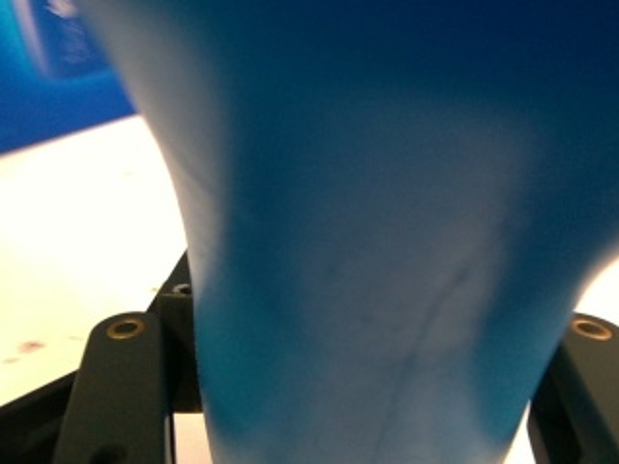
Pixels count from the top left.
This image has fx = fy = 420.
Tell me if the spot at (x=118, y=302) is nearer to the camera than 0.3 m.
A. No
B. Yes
B
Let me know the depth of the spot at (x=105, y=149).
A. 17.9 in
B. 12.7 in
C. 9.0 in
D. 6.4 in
B
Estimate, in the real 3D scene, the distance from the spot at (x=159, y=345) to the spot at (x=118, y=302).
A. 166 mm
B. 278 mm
A
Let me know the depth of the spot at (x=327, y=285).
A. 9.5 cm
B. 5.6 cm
B
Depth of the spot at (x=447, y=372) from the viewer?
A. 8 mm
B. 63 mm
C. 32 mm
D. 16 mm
B
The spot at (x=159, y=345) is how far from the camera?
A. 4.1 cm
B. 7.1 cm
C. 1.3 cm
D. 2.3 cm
B
